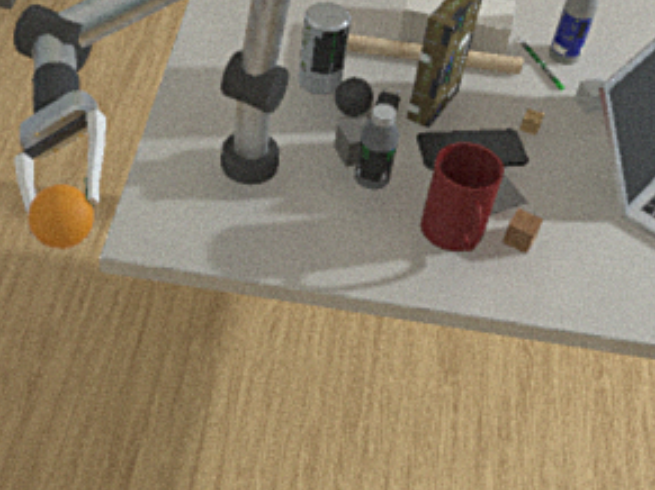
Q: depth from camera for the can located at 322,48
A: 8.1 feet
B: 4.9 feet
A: B
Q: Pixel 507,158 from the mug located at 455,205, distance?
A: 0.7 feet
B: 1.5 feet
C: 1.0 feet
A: A
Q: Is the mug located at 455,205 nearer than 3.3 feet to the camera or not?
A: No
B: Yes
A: A
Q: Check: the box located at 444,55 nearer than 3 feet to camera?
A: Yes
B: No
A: B
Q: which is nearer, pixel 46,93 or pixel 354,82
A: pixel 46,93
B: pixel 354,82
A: A
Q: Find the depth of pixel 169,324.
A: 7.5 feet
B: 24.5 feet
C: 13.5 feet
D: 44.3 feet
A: A
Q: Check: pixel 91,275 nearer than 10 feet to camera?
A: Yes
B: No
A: A
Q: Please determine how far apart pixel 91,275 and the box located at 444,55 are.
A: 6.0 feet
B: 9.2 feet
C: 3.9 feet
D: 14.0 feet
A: C
